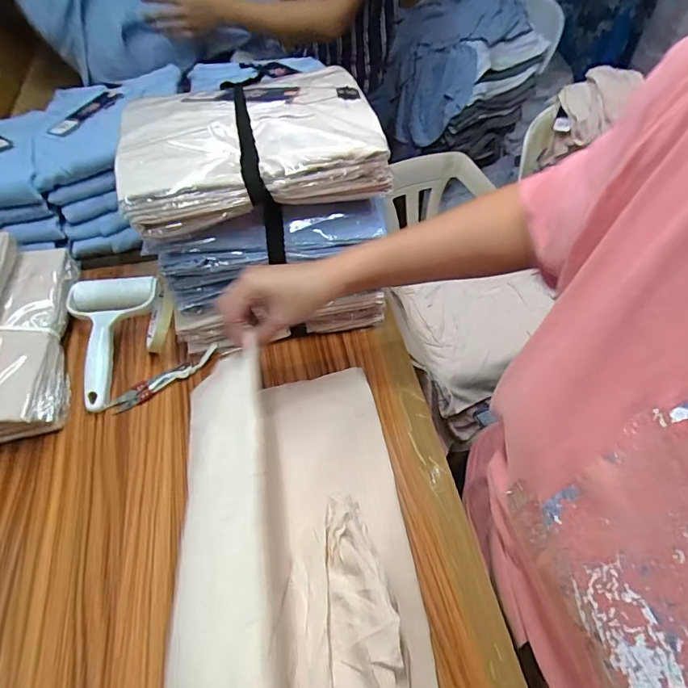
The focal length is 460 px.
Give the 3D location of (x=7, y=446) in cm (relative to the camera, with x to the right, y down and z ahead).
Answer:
(-37.3, 11.4, 51.2)

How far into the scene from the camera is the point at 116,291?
62.4cm

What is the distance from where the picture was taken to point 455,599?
17.00 inches

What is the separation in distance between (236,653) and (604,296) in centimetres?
31.6

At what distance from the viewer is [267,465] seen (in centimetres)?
37.9

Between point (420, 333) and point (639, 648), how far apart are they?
2.408 feet

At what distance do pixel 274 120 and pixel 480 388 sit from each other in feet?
2.087

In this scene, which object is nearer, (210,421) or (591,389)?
(591,389)

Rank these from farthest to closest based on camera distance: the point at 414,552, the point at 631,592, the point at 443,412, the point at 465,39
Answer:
the point at 465,39 > the point at 443,412 > the point at 414,552 > the point at 631,592

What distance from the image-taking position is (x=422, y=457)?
512 millimetres

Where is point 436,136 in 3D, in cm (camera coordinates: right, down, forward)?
(31.1, -69.9, 155.4)

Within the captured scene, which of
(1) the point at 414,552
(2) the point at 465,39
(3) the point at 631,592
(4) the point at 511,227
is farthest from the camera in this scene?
(2) the point at 465,39

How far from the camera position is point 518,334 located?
901 millimetres

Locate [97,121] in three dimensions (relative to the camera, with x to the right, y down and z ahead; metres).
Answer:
(-0.348, -0.314, 0.653)

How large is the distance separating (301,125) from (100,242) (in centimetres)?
38.0

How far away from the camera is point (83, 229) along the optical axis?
25.65 inches

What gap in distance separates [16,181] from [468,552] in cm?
70.4

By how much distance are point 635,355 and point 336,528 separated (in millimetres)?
315

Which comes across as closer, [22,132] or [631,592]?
[631,592]

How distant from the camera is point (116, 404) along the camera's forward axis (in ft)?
1.801

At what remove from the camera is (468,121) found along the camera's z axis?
1534 millimetres

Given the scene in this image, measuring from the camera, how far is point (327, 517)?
0.452m

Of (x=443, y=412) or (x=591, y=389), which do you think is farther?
(x=443, y=412)
